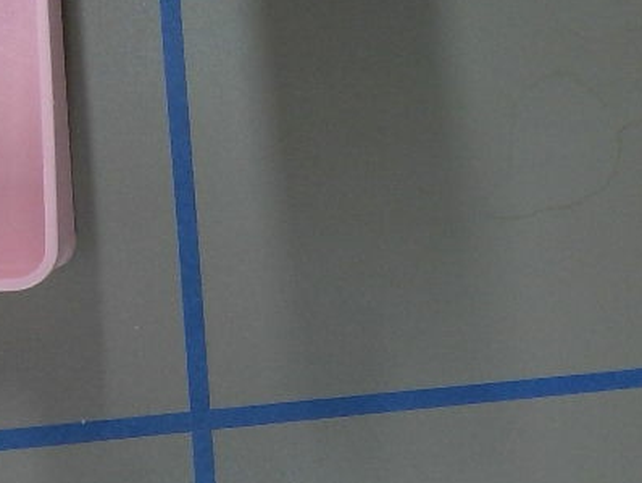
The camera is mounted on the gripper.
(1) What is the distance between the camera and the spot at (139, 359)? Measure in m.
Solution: Relative to the camera, the spot at (139, 359) sits at a depth of 0.361 meters.
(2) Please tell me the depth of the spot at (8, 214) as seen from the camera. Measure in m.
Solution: In camera coordinates, the spot at (8, 214) has a depth of 0.350 meters.
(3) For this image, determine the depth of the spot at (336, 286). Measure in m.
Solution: Looking through the camera, the spot at (336, 286) is about 0.379 meters away.
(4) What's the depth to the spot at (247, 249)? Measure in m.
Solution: Measured from the camera, the spot at (247, 249) is 0.373 meters away.
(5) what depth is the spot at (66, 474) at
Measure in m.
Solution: Seen from the camera, the spot at (66, 474) lies at a depth of 0.352 meters.
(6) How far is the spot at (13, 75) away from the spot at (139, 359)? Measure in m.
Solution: A straight line from the spot at (13, 75) to the spot at (139, 359) would be 0.149 meters long.
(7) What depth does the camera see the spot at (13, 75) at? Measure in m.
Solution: The camera sees the spot at (13, 75) at a depth of 0.354 meters.
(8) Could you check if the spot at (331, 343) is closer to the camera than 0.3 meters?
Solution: no
